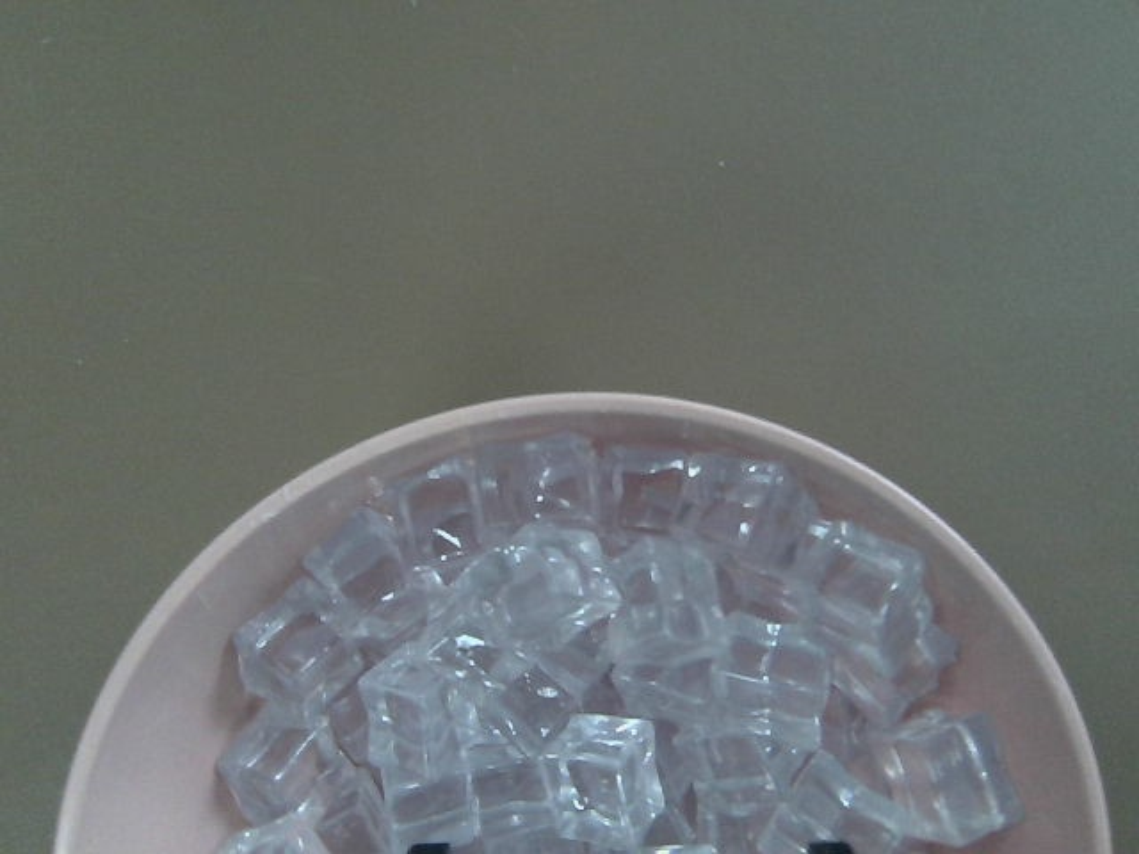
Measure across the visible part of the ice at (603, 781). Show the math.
True size: about 2.5 cm
Edge pixels: (552, 789), (656, 774)
Size in pixels = sqrt((656 - 552)^2 + (789 - 774)^2) = 105 px
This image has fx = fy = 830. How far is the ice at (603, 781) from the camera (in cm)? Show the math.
Depth = focal length * true size / size in pixels = 830 * 2.5 / 105 = 19.8 cm
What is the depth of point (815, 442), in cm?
24.5
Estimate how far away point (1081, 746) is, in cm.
20.6
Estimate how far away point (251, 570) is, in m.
0.170
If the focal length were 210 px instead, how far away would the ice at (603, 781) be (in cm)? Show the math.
Depth = focal length * true size / size in pixels = 210 * 2.5 / 105 = 5.0 cm
